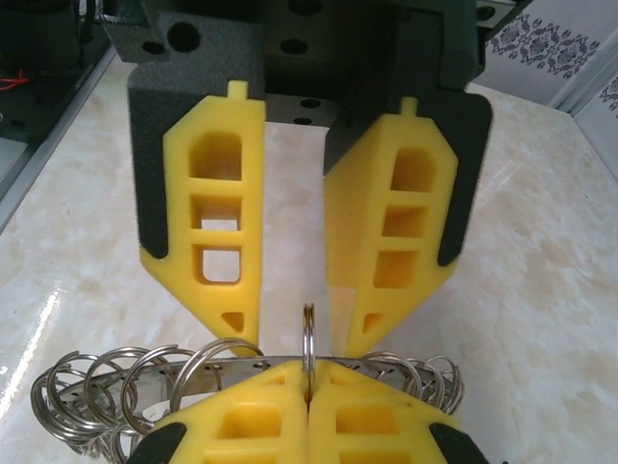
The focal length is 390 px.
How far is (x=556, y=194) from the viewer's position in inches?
19.95

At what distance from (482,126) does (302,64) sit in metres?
0.051

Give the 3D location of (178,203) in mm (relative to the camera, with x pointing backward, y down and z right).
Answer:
(-80, -6, -27)

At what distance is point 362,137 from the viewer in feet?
0.320

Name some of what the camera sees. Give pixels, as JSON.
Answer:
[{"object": "keyring", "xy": [140, 384]}]

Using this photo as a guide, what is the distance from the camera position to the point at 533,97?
0.732 m

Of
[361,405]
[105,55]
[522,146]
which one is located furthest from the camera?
[522,146]

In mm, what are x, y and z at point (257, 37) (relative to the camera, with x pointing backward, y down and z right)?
(-78, -39, -10)

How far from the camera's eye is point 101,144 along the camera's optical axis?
0.327 meters

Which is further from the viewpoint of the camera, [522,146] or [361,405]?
[522,146]

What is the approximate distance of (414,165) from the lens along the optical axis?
92mm

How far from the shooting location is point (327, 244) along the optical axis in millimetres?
124

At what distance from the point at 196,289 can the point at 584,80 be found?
849 mm

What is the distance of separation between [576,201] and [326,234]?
522 millimetres

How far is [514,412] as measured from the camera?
11.44 inches

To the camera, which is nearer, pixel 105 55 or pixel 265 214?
pixel 265 214

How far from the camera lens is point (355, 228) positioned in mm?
97

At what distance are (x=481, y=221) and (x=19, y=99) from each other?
1.490ft
